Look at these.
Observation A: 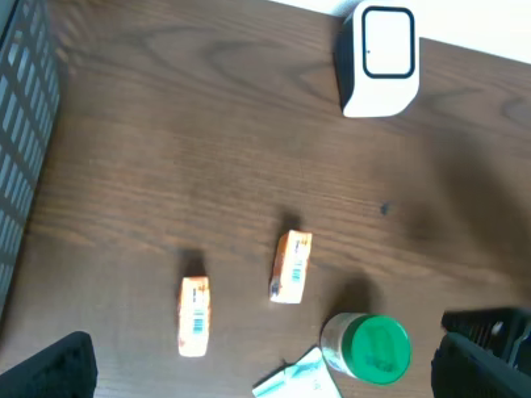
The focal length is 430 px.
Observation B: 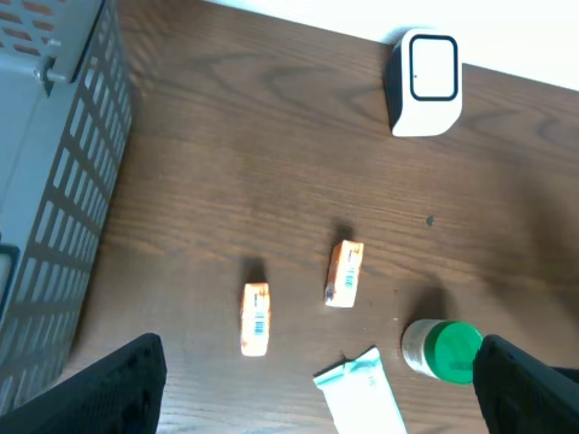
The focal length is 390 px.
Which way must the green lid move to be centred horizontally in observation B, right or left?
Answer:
left
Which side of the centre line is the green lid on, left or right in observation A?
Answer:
right
